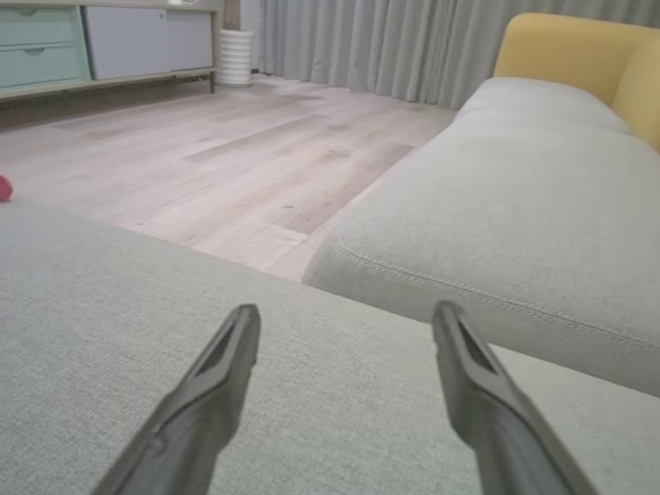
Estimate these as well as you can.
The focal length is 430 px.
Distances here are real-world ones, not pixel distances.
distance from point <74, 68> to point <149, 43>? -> around 47 cm
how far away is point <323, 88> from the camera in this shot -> around 357 cm
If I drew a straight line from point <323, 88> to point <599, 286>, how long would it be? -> around 342 cm
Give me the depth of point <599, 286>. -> around 43 cm
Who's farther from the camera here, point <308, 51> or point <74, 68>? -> point <308, 51>
